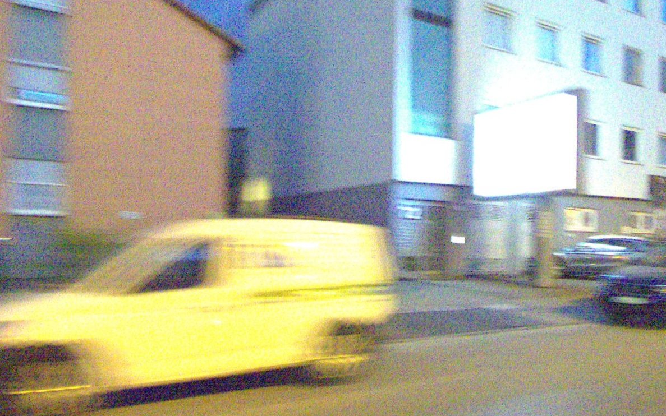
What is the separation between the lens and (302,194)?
2404 centimetres

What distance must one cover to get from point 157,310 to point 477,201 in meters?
16.2

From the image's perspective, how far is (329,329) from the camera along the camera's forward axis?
597 cm

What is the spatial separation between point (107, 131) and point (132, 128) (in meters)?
0.75

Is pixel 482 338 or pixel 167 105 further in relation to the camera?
pixel 167 105

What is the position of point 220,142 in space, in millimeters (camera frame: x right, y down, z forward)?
(-3884, -2135, 19191)

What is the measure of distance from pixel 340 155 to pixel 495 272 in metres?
7.12

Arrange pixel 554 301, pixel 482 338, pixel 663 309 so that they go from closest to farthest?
pixel 482 338
pixel 663 309
pixel 554 301

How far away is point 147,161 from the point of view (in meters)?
18.0

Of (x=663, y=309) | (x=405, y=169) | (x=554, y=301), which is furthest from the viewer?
(x=405, y=169)

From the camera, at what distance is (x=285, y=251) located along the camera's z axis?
5.87 metres

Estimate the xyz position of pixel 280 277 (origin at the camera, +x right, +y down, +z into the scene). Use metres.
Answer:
(-0.55, 0.70, 5.79)

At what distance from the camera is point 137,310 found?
5.02 m

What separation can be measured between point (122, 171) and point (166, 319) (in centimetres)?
1367

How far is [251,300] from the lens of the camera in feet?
18.1

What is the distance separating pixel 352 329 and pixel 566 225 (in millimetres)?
18405

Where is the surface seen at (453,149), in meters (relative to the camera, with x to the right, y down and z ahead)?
(4.13, -1.91, 18.99)

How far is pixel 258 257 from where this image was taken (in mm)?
5690

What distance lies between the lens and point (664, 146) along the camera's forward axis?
86.2 feet

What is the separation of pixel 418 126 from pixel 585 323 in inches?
370

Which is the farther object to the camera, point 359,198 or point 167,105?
point 359,198

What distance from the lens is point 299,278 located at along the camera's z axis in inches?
231

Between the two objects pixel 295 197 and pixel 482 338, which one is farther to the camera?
pixel 295 197
